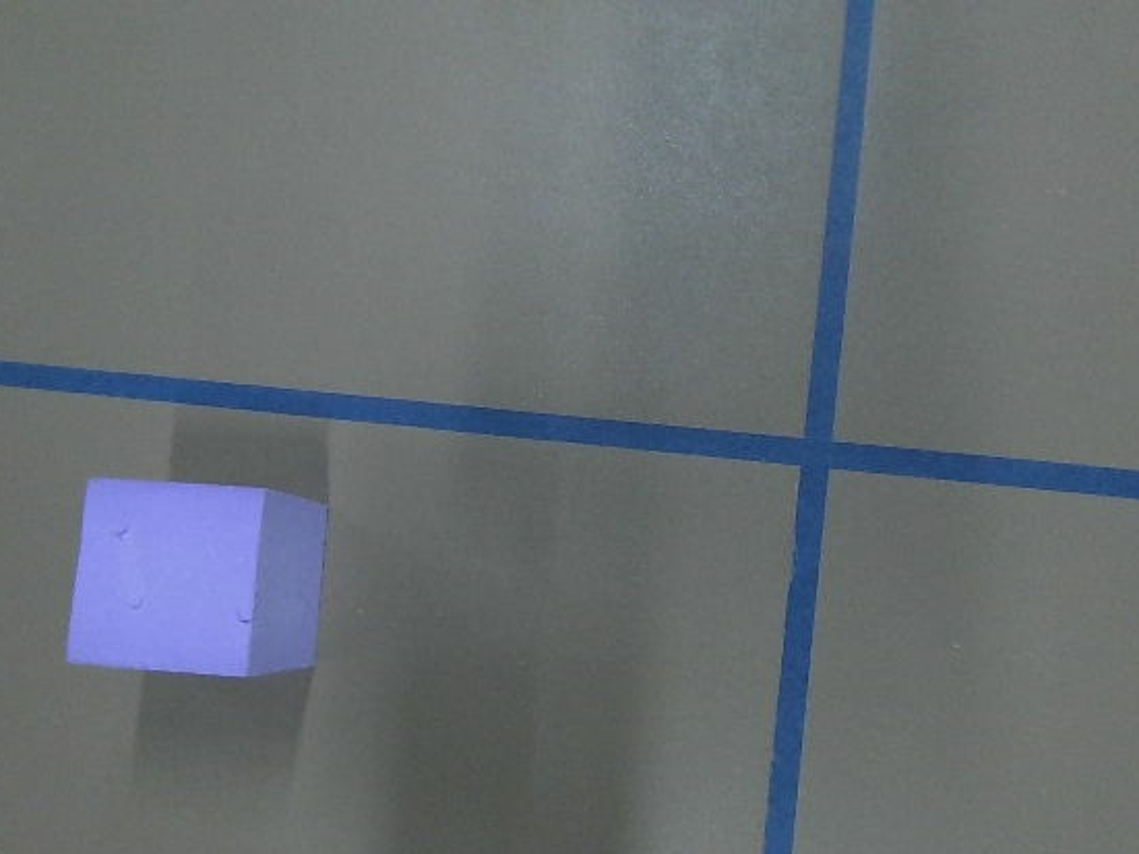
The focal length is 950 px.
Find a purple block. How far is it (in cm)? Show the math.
Location: (199, 577)
Edge pixels: (79, 567), (318, 590)
Size in pixels = √((318 - 79)² + (590 - 567)²) = 240 px
Physical size ≈ 8.0 cm
Distance from the camera = focal length × physical size / size in pixels = 950 × 8.0 / 240 = 31.7 cm
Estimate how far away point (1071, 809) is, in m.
0.329
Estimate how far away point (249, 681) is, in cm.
36.4
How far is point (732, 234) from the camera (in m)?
0.362
